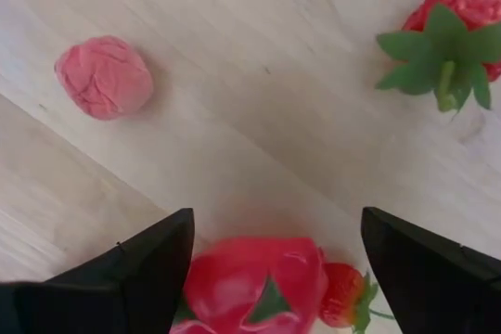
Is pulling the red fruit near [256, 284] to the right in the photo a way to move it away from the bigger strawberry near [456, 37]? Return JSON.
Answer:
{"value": "no"}
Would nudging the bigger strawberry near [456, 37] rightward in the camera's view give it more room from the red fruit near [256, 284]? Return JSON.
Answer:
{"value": "yes"}
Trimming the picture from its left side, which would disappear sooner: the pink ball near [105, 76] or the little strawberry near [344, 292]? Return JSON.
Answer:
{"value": "the pink ball"}
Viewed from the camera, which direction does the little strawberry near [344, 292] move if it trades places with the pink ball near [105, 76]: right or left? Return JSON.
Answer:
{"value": "left"}
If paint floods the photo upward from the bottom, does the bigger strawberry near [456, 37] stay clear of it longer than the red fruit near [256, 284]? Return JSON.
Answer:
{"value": "yes"}
